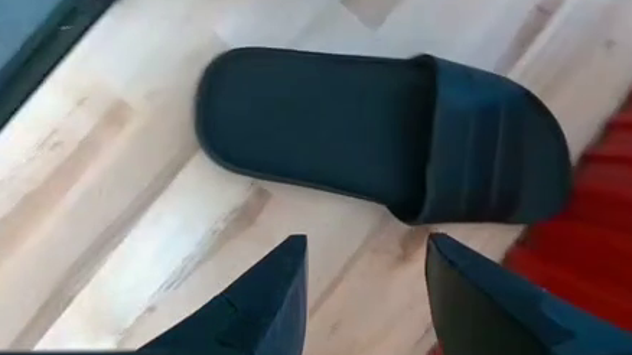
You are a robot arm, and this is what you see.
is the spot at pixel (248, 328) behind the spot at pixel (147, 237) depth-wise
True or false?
false

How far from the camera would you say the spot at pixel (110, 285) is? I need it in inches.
12.1 in

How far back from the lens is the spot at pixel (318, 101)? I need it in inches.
11.6 in

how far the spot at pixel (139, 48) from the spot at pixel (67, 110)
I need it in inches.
2.3 in

